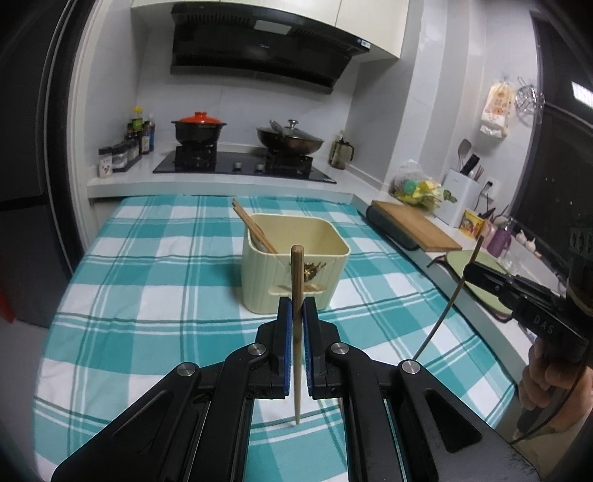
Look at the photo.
- What's the distance from my viewpoint to point (436, 78)? Measure in millimetres.
- 748 mm.
- Tell me how far into the scene point (368, 130) sits, measured from the camera. Measure in millimetres.
- 1096 mm.
- Is point (225, 149) nearer to the camera than point (414, 274), or the other way round?
- Point (414, 274).
- Distance, point (388, 137) to point (414, 274)? Measure in millimetres.
- 733 mm.
- Can you measure point (381, 348) to point (225, 149)? Measure in millimetres.
- 1195 mm.
- How far from point (483, 308) is point (436, 78)? Measure in millimetres.
- 1086 mm.
- i need the depth for point (483, 308)
Measure in millimetres.
- 384 mm.
- What's the distance from my viewpoint to point (381, 348)? Measure in millimetres.
- 348 mm.
